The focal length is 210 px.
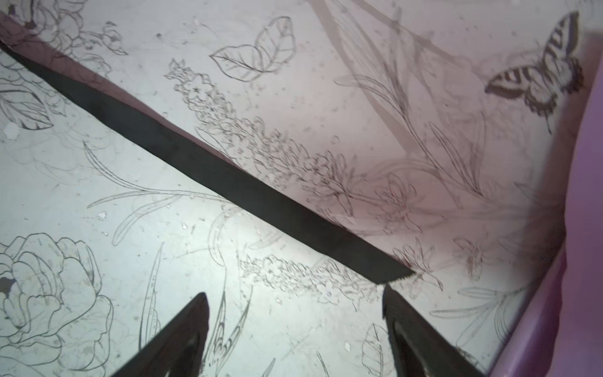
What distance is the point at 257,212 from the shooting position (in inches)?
6.70

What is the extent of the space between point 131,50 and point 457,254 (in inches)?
11.83

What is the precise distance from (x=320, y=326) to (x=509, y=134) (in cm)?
21.5

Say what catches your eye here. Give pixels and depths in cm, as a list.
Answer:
- long black ribbon (228,182): 16.8 cm

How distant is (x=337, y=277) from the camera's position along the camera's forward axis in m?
0.176

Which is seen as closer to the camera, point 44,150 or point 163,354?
point 163,354

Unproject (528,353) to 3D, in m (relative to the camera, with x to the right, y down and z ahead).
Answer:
(0.186, 0.127, 0.169)

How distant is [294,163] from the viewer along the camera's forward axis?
0.553ft

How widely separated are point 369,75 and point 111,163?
0.692 feet

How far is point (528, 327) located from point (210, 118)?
0.299 meters

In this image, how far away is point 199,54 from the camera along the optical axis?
0.161 m

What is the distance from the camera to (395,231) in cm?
17.5

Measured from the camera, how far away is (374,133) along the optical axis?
0.554 ft

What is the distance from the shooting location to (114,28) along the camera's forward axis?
0.158 m

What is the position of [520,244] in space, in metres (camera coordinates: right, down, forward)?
(0.190, 0.048, 0.179)

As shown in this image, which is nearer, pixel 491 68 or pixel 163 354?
pixel 163 354

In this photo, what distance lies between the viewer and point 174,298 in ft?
0.567
